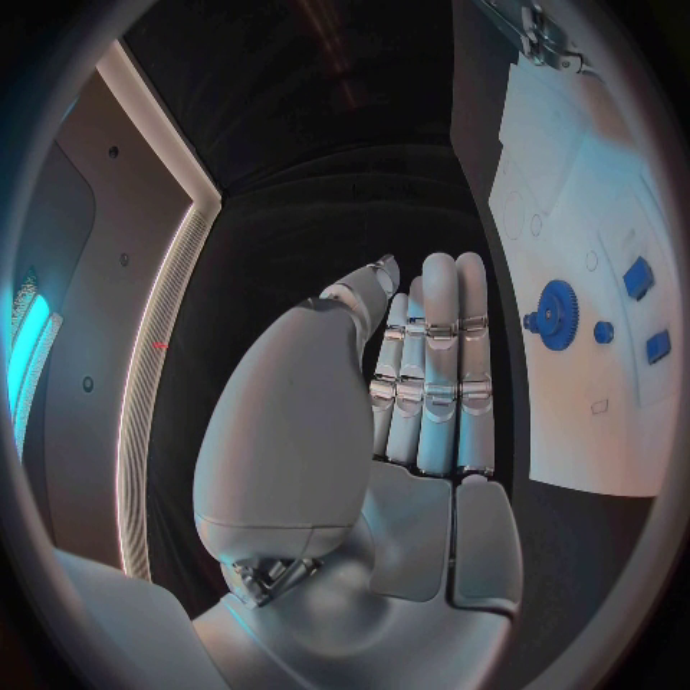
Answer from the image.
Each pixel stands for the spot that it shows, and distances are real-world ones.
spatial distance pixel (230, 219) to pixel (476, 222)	1379 millimetres.
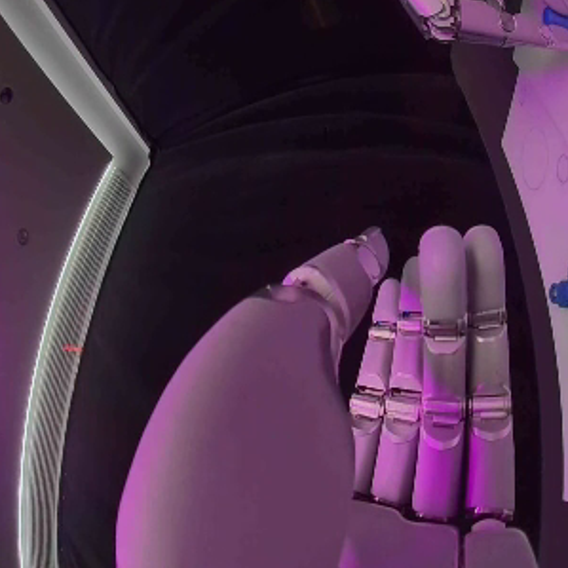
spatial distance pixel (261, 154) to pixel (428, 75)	669 millimetres.
